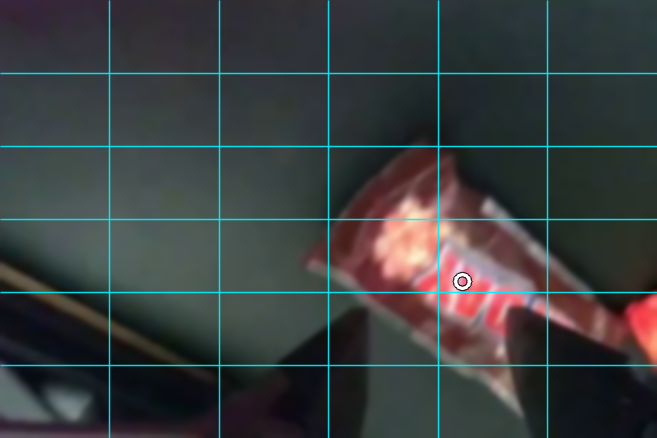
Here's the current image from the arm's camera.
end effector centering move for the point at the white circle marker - 0.8 centimetres right, then 0.7 centimetres up
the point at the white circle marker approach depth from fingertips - 1.0 centimetres
